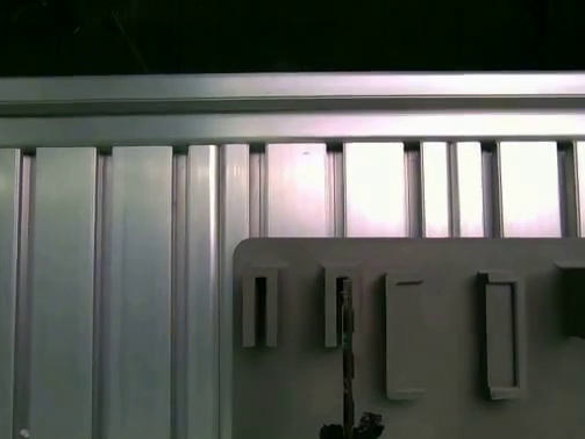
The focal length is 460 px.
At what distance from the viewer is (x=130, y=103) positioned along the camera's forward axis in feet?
0.80

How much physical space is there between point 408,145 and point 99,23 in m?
1.07

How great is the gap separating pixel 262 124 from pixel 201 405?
14.5 centimetres

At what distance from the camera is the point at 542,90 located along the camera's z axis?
0.767 feet

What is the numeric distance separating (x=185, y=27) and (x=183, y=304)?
39.21 inches

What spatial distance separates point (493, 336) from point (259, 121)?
156 mm

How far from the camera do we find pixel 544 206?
22.8 centimetres

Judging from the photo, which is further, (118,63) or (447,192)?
(118,63)

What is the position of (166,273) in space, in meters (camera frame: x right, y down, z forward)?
(-0.063, 0.027, 0.233)

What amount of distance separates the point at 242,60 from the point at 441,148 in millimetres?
910

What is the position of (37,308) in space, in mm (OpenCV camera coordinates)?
(-128, 45, 233)

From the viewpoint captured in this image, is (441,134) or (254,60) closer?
(441,134)

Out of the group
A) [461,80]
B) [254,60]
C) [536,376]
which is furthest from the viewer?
[254,60]

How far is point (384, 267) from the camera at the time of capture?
22.2 cm

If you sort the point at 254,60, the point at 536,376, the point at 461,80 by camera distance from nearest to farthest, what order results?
1. the point at 536,376
2. the point at 461,80
3. the point at 254,60

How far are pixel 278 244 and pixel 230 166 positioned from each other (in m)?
0.05

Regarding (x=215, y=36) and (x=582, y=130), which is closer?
(x=582, y=130)

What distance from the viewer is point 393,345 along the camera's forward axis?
0.683ft

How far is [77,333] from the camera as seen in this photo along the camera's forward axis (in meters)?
0.23

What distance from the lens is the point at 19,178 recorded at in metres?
0.24

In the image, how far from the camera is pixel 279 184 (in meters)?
0.23

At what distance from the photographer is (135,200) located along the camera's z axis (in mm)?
239

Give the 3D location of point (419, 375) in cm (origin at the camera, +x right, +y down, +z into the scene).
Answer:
(5.9, 7.2, 20.7)
